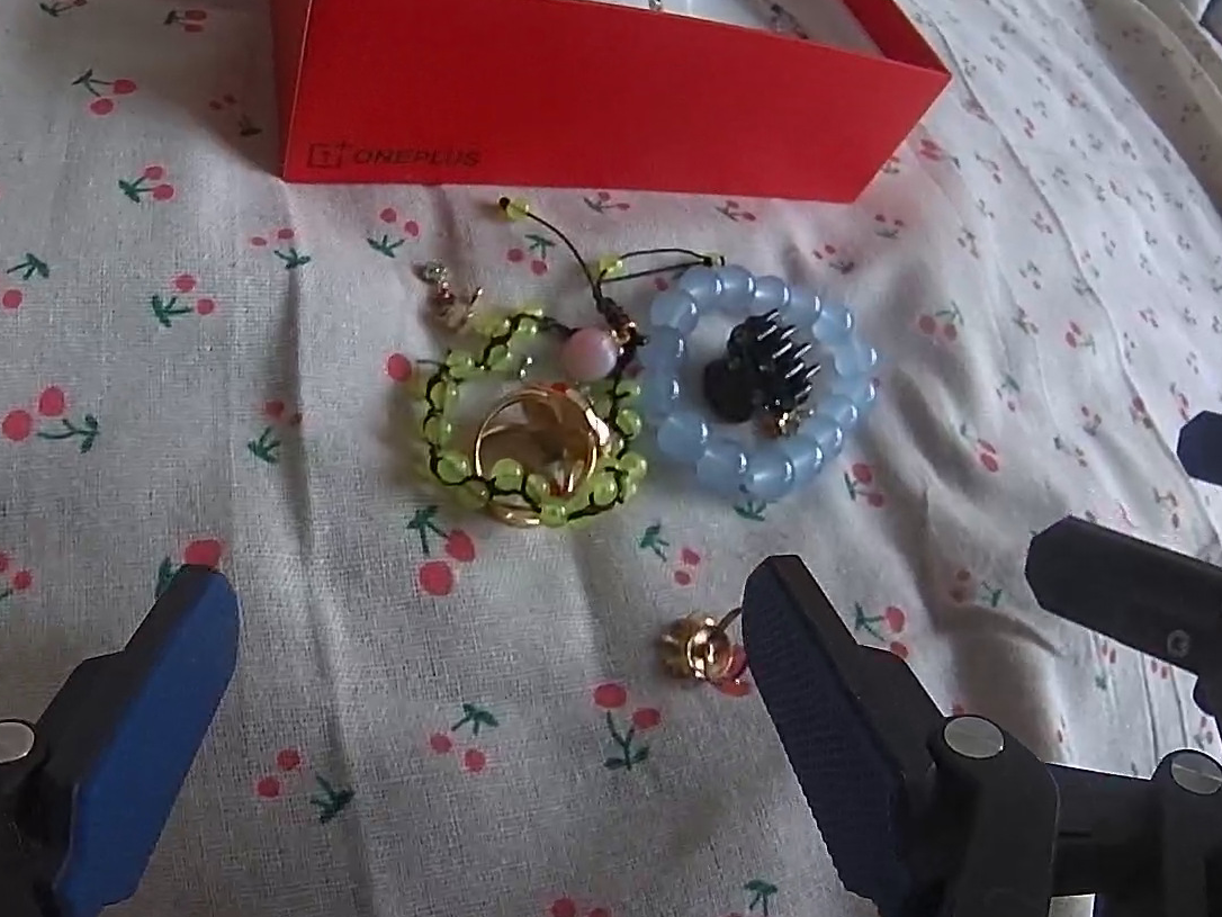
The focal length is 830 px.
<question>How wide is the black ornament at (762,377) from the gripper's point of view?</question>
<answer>about 0.9 in</answer>
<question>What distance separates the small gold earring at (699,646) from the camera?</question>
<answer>about 5.9 in</answer>
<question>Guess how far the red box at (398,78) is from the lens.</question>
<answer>about 6.7 in</answer>
